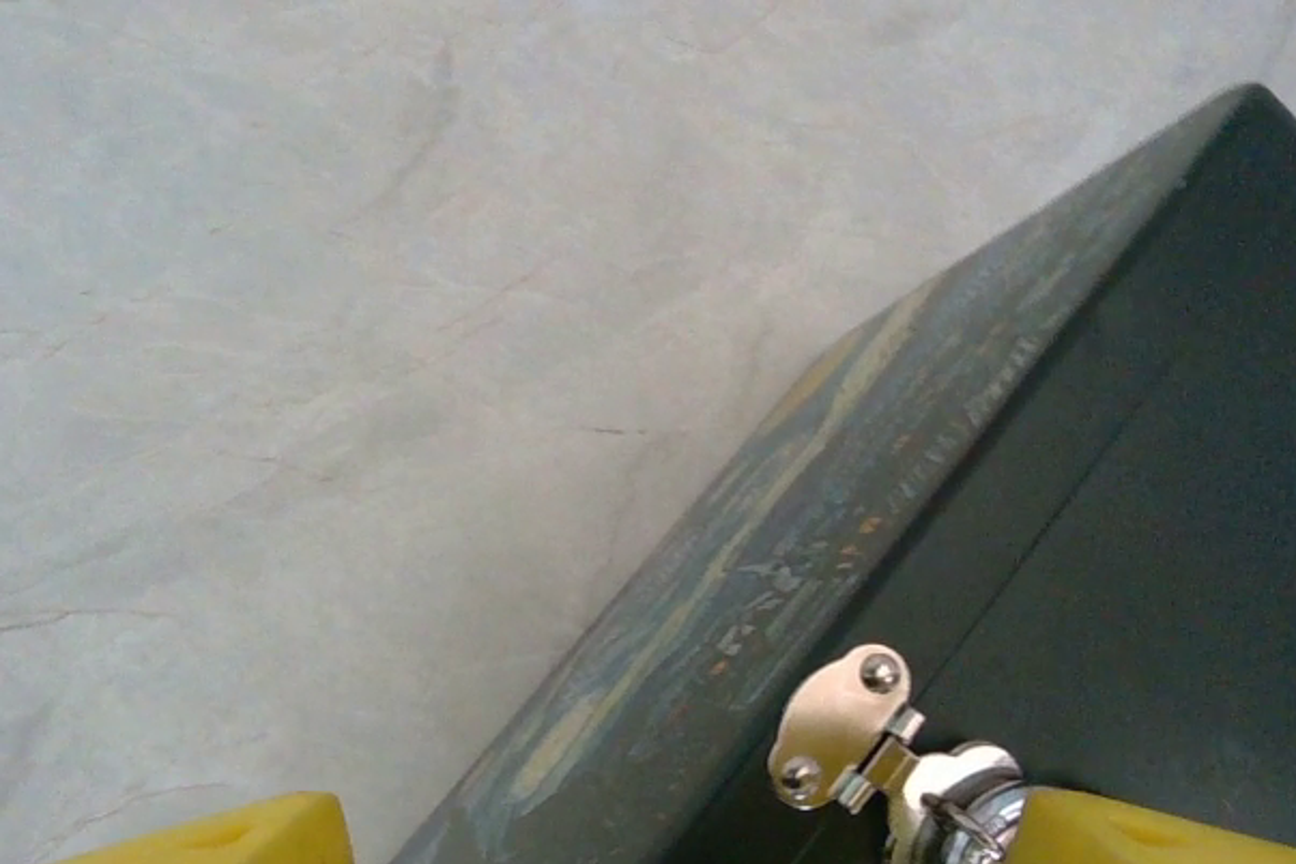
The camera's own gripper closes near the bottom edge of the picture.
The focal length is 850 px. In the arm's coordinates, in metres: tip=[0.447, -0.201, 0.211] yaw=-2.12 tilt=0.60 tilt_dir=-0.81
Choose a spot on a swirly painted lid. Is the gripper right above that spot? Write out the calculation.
Swirly painted lid: at (710, 624)
Spot straight below the gripper: (662, 810)
Gap right in the picture: about 0.016 m
Gap up in the picture: about 0.023 m
Picture right, in the arm's axes = (cos(yaw), sin(yaw)) = (cos(-2.12), sin(-2.12)) = (-0.522, -0.853)
Picture up, in the arm's axes = (-sin(yaw), cos(yaw)) = (0.853, -0.522)
Move = gap right * picture right + gap up * picture up = 0.016 * (-0.522, -0.853) + 0.023 * (0.853, -0.522) = (0.011, -0.026) m
Target = tip + move = (0.447, -0.201) + (0.011, -0.026) = (0.458, -0.227) m
Distance to move = sqrt(0.011^2 + (-0.026)^2) = 0.028 m
Lined up (within 0.02 m)? 0.028 >= 0.02, so no
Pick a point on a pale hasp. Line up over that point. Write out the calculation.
Pale hasp: at (843, 729)
Spot straight below the gripper: (662, 810)
Gap right in the picture: about 0.023 m
Gap up in the picture: about 0.010 m
Picture right, in the arm's axes = (cos(yaw), sin(yaw)) = (cos(-2.12), sin(-2.12)) = (-0.522, -0.853)
Picture up, in the arm's axes = (-sin(yaw), cos(yaw)) = (0.853, -0.522)
Move = gap right * picture right + gap up * picture up = 0.023 * (-0.522, -0.853) + 0.010 * (0.853, -0.522) = (-0.003, -0.025) m
Target = tip + move = (0.447, -0.201) + (-0.003, -0.025) = (0.444, -0.226) m
Distance to move = sqrt((-0.003)^2 + (-0.025)^2) = 0.025 m
Lined up before moving (within 0.02 m)? 0.025 >= 0.02, so no
